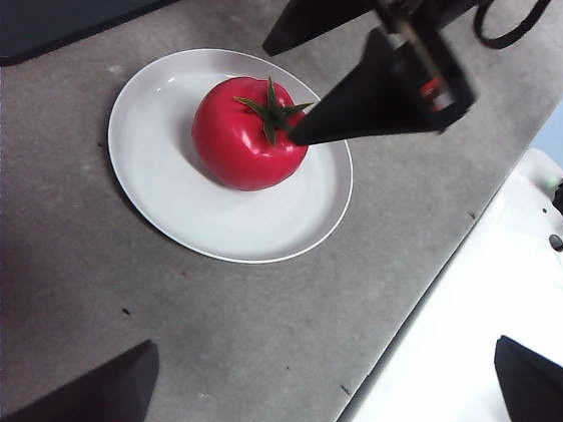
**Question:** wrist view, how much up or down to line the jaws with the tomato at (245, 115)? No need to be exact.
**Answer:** 4 centimetres up

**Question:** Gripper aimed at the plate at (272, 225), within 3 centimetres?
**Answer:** No

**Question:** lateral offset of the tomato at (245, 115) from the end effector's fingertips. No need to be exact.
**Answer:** 6 centimetres to the left

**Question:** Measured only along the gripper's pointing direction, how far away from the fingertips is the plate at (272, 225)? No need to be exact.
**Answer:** Approximately 23 centimetres

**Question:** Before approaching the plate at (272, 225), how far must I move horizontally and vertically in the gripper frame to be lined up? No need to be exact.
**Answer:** 4 centimetres to the left, 4 centimetres down

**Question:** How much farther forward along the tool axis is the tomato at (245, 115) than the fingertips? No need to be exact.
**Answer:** Approximately 22 centimetres

